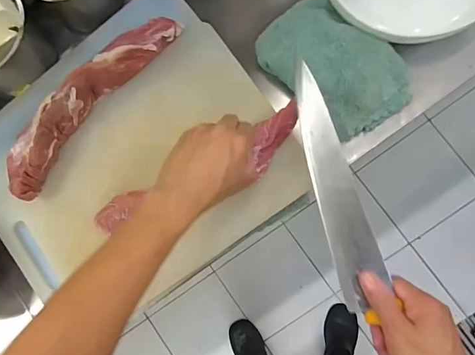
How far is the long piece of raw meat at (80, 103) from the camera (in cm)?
47.3
